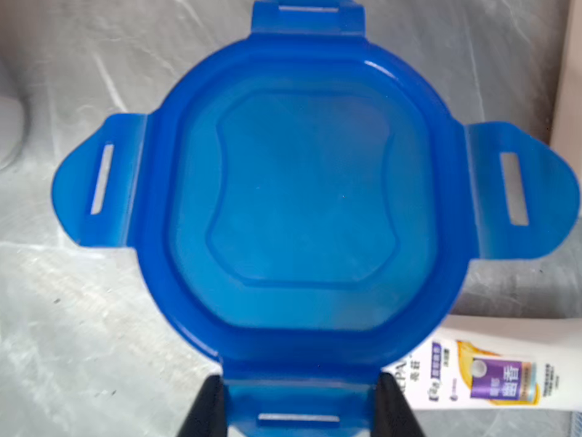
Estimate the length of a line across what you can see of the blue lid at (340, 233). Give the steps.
Physical size ≈ 8.3 cm
Edges: (187, 74), (432, 328)
Apparent size = √((432 − 187)² + (328 − 74)²) = 353 px
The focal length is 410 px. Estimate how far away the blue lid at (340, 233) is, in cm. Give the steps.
Distance = focal length × physical size / apparent size = 410 × 8.3 / 353 = 9.6 cm
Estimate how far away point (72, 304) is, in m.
0.20
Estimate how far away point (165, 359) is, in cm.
20.0
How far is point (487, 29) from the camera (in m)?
0.20
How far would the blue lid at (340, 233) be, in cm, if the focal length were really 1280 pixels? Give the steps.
Distance = focal length × physical size / apparent size = 1280 × 8.3 / 353 = 30.1 cm
